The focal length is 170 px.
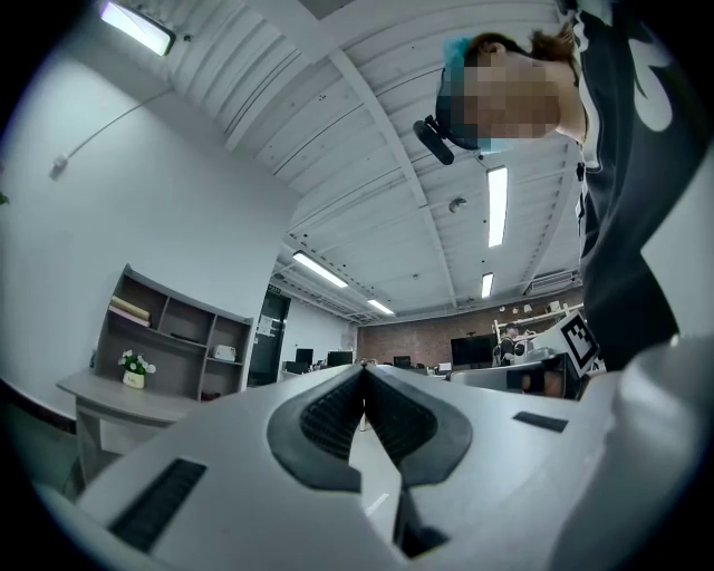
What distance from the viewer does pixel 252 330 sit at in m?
1.068

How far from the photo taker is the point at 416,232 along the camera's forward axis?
2456 millimetres

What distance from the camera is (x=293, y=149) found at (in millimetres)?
1416

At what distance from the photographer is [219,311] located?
0.924 meters

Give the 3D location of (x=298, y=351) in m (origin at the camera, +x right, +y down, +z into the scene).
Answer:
(-1.492, 1.637, 3.736)

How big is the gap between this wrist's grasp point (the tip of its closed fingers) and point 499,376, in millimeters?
135

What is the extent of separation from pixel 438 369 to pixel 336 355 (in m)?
2.930

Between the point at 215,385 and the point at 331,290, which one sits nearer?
the point at 215,385

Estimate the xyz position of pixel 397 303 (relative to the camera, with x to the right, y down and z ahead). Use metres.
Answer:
(1.103, 0.600, 4.914)

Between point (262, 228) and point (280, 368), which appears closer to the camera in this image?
point (262, 228)

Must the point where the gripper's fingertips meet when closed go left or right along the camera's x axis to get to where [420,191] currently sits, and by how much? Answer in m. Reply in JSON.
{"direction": "right", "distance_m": 0.622}

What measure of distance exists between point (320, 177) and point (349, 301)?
3471mm

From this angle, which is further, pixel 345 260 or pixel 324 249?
pixel 345 260

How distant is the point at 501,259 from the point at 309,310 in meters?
5.050

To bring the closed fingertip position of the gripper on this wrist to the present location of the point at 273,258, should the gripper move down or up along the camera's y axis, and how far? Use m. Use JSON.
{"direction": "up", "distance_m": 0.296}

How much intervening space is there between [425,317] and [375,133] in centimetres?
466.3

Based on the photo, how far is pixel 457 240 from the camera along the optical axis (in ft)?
8.315

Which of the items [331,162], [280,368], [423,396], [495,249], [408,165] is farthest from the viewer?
[280,368]

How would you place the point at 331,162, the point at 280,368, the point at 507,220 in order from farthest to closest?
1. the point at 280,368
2. the point at 507,220
3. the point at 331,162

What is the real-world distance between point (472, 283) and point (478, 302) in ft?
3.165

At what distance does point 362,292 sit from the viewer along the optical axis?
414.8 centimetres

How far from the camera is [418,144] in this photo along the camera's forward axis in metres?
1.342

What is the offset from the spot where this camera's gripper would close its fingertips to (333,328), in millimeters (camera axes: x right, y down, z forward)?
(-907, 1404, 5218)

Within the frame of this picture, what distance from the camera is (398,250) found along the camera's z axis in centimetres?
285.6

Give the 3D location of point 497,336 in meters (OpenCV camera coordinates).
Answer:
(3.547, 1.370, 3.571)

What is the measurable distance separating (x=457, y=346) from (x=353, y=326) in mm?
3434

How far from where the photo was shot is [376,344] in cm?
529.7
